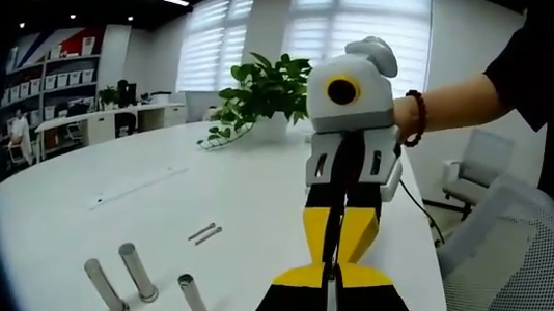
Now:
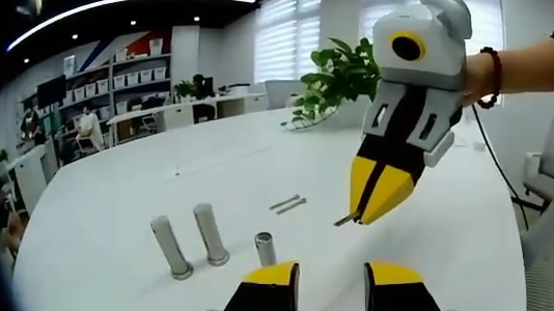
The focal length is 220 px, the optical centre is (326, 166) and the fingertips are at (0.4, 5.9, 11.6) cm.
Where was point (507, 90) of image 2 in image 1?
[433, 127]
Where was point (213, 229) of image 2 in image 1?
[139, 268]
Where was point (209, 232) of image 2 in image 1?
[136, 271]
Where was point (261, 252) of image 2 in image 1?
[187, 294]
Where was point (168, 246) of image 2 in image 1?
[102, 287]
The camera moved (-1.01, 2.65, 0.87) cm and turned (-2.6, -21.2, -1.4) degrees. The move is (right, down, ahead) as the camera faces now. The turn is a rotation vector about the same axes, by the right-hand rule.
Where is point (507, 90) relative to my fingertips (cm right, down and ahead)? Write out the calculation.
In image 1: (433, 127)
Lens distortion: too large to triangulate
Depth by eye ≈ 18.4 cm
Right of the camera ≈ 21.7 cm
Down from the camera ≈ -9.1 cm
From the fingertips = (right, down, depth) − fingertips = (21.7, -9.1, 18.4) − (0.4, 5.9, 11.6) = (21.3, -15.0, 6.8) cm
Is that point where the fingertips would close? no
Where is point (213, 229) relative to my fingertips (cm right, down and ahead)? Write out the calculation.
In image 1: (139, 268)
Lens distortion: too large to triangulate
Depth by eye ≈ 18.3 cm
Right of the camera ≈ -10.8 cm
Down from the camera ≈ 6.0 cm
From the fingertips = (right, down, depth) − fingertips = (-10.8, 6.0, 18.3) − (0.4, 5.9, 11.6) = (-11.2, 0.1, 6.7) cm
Is that point where the fingertips would close? no
